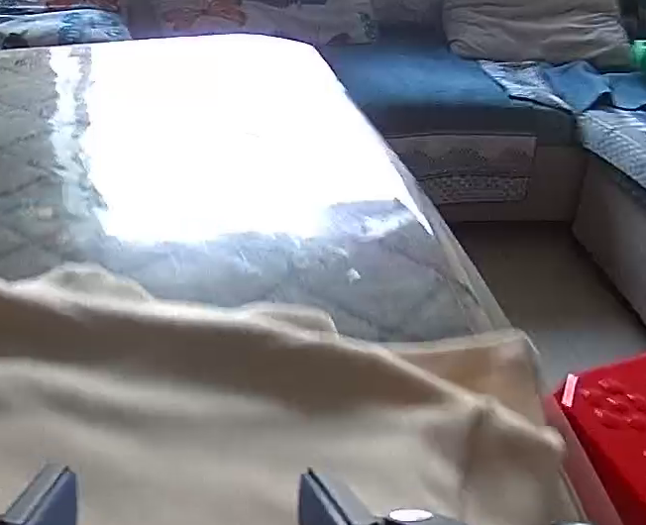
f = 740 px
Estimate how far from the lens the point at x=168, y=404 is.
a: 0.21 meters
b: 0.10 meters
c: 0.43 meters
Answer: a
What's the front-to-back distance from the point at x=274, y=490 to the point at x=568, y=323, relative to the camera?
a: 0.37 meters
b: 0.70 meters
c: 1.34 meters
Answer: c
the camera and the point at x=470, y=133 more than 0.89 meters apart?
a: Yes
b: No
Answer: a
